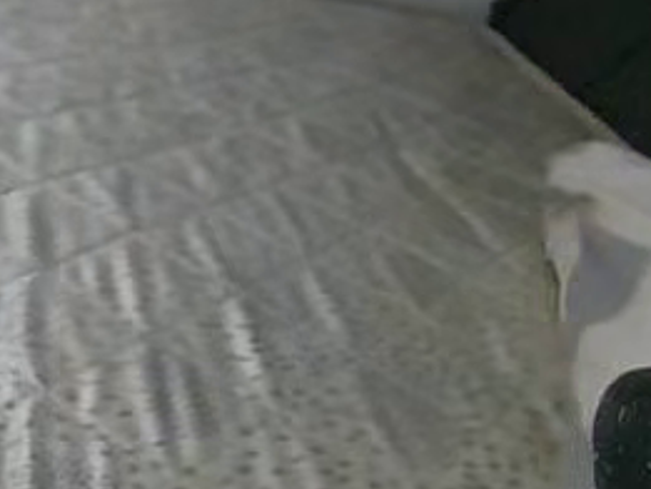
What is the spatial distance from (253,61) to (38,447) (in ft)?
2.336

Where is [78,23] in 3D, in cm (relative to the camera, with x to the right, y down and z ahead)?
(-26.9, -23.8, 108.9)

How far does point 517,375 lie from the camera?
71.4cm

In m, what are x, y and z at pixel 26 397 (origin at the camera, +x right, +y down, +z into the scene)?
(-0.165, 0.085, 0.536)

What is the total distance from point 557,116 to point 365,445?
0.776 meters

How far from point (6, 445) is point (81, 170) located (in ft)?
1.097

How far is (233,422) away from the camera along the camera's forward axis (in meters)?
0.571

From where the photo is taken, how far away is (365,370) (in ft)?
2.163

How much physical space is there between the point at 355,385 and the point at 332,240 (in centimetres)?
19.4

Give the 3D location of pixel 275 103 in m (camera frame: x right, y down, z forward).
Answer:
(-0.053, -0.142, 1.043)

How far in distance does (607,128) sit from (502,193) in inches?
12.62

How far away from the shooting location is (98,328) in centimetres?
61.3

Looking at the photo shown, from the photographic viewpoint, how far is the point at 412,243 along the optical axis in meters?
0.849

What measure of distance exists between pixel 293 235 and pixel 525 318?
0.190 metres

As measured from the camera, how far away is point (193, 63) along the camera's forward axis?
108.0 cm

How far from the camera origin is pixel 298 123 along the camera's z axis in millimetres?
1012

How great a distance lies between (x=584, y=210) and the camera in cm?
77.7

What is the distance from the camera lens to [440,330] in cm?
73.5
